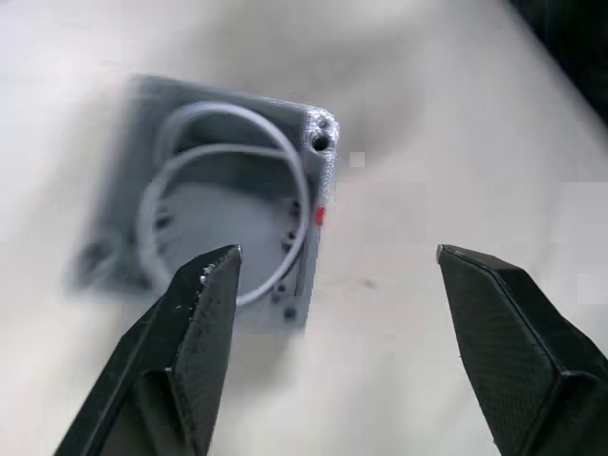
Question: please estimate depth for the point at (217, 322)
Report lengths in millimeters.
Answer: Estimated at 76 millimeters.

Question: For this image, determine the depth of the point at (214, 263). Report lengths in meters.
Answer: The camera is 0.079 meters from the point at (214, 263).

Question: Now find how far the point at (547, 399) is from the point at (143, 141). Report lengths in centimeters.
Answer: Best guess: 11.6 centimeters.

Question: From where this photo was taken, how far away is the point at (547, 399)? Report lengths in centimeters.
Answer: I'd estimate 5.6 centimeters.

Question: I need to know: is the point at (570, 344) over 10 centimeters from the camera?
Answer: no

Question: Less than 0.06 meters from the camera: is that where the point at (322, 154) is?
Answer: no

